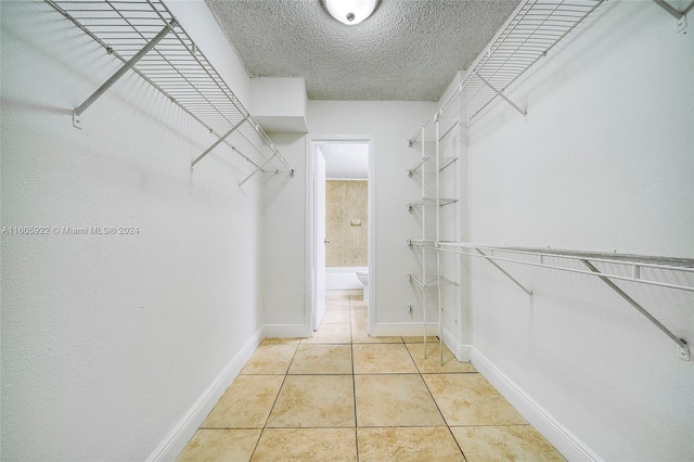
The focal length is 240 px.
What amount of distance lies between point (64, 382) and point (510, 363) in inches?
75.7

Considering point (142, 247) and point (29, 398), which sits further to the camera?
point (142, 247)

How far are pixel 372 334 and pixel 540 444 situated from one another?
131cm

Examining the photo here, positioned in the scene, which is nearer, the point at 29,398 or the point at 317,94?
the point at 29,398

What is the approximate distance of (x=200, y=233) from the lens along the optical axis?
124cm

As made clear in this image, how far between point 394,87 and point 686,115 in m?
1.74

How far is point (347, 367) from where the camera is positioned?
1.75 meters

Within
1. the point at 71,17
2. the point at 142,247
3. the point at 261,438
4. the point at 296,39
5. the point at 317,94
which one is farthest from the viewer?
the point at 317,94

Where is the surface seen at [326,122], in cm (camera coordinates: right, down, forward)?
(-19, -104, 225)

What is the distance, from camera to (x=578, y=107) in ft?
3.16

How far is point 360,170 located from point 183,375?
3.76m

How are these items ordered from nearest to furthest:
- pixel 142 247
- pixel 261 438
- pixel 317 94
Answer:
pixel 142 247
pixel 261 438
pixel 317 94

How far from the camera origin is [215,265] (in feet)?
4.57

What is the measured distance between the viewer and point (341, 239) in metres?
4.76

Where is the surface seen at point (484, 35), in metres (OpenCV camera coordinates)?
(0.88, -1.25, 1.51)

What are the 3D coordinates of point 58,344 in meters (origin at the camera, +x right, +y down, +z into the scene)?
(-0.77, 0.30, 0.63)

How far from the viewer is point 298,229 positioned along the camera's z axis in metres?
2.25

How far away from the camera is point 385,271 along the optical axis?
2.24 meters

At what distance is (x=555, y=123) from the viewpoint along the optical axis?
3.51 ft

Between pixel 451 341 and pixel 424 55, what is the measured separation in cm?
220

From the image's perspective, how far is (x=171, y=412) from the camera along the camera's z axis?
3.36ft

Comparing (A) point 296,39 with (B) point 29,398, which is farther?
(A) point 296,39

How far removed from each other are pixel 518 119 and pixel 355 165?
280 centimetres
